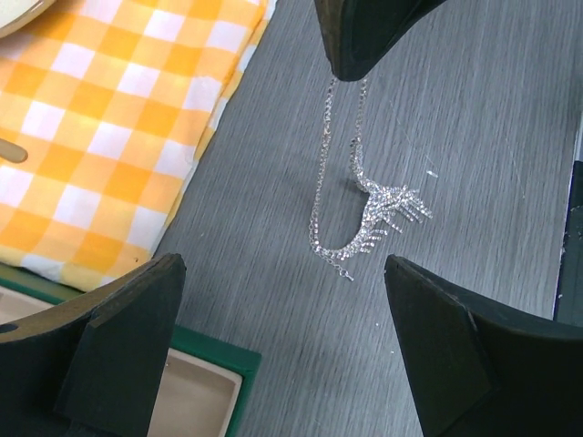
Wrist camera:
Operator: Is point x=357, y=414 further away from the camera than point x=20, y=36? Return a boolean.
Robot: False
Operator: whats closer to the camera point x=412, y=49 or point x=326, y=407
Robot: Point x=326, y=407
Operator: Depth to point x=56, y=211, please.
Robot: 233 mm
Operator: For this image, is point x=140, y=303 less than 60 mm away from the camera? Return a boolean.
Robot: False
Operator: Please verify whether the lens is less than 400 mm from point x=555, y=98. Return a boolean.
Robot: True
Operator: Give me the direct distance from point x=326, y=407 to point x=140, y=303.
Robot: 151 mm
